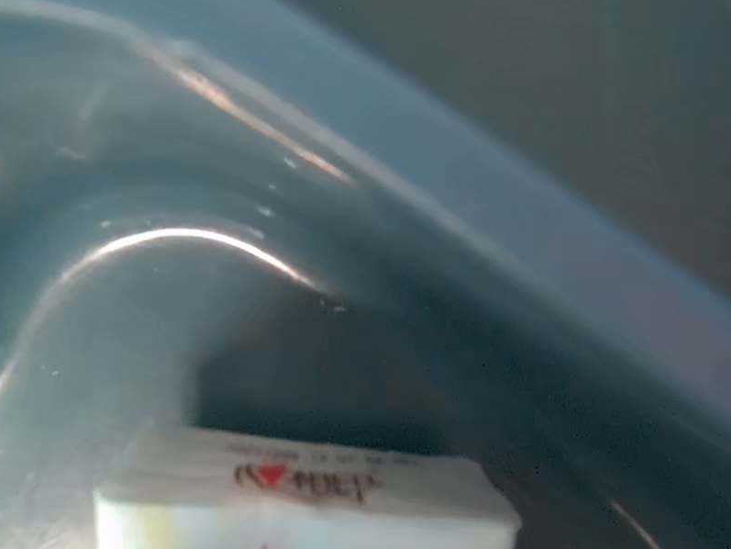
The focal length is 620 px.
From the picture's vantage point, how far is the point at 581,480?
10.4 centimetres

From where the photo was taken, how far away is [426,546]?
68 millimetres

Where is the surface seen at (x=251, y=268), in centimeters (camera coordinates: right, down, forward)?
(-1.9, -0.1, 10.0)

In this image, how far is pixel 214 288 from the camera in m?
0.100

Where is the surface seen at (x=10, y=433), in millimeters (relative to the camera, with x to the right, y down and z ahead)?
(-62, 26, 98)

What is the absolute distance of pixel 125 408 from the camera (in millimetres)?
99

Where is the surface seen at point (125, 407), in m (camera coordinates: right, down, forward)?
(-0.041, 0.021, 0.099)

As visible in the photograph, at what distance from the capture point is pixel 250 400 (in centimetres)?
10.1

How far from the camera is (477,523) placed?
0.231 feet

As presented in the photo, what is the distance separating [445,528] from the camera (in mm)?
69

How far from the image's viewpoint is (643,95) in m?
0.105

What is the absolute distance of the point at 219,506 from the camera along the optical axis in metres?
0.065

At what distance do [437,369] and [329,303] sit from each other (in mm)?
20

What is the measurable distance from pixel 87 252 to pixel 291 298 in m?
0.034
